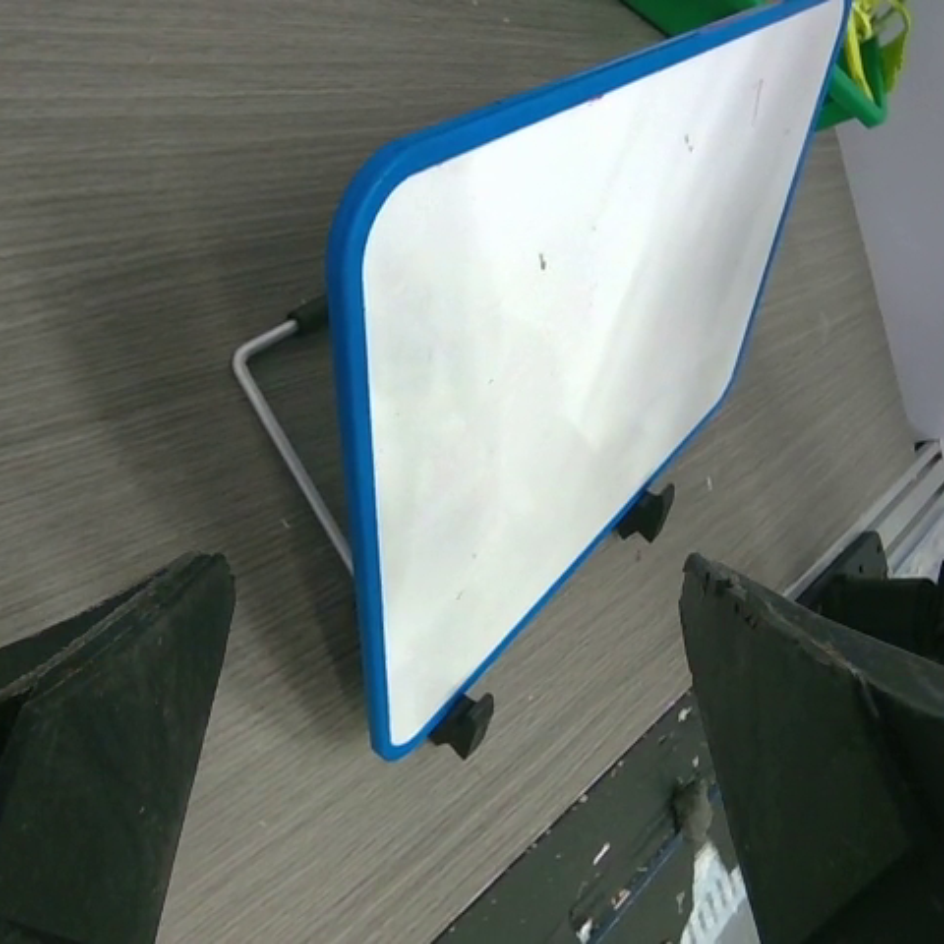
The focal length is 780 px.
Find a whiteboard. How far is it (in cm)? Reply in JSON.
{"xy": [545, 264], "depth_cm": 20.2}
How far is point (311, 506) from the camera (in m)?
0.286
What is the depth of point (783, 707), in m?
0.102
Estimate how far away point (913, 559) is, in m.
0.664
